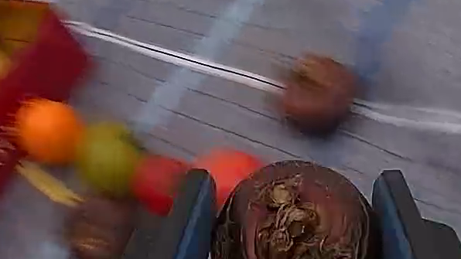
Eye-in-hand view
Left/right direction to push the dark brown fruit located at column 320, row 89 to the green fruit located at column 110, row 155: left.
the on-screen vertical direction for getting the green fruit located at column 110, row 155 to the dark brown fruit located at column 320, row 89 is up
